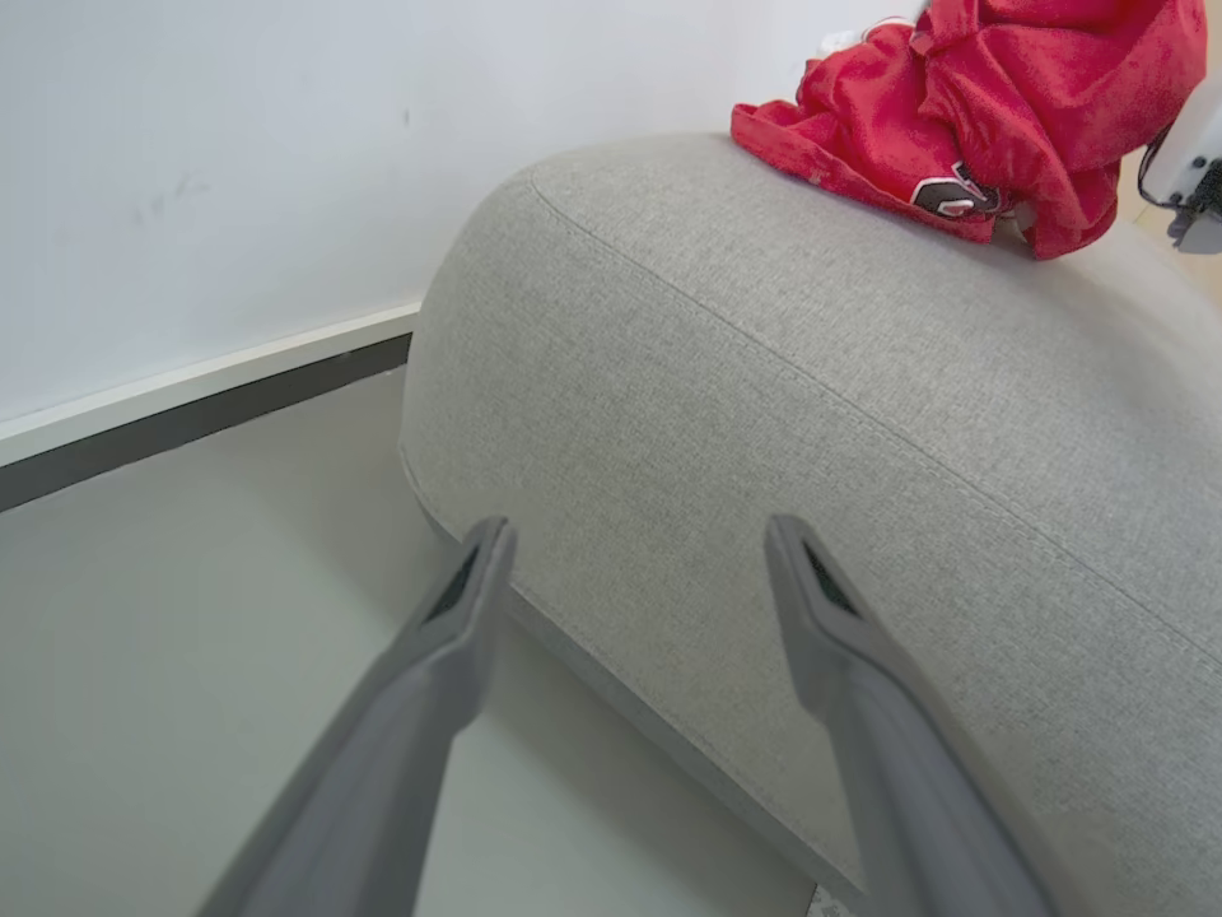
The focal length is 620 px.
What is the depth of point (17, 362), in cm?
38.5
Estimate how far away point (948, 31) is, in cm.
33.6
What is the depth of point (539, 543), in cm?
37.1
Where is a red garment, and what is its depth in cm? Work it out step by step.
Pixel: (1007, 93)
Endpoints: (732, 129), (1160, 129)
Span in the image = 1160 − 732 = 428 px
Real span ≈ 23.0 cm
Distance from the camera = focal length × real span / span in the image = 620 × 23.0 / 428 = 33.3 cm
